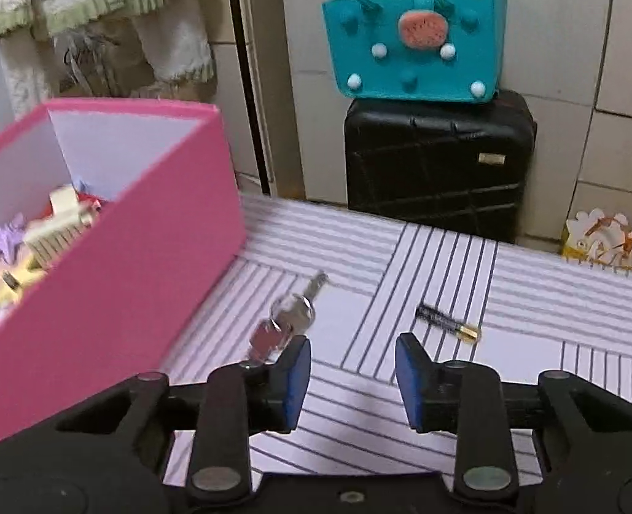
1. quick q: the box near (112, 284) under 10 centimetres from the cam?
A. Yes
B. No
B
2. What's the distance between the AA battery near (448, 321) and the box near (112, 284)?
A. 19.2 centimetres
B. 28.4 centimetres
A
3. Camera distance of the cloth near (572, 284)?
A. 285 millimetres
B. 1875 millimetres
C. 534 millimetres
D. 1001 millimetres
A
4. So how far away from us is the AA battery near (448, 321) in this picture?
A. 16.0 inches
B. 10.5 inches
B
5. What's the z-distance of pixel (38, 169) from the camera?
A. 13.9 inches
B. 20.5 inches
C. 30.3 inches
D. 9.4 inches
A
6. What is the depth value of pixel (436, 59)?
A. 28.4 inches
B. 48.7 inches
A
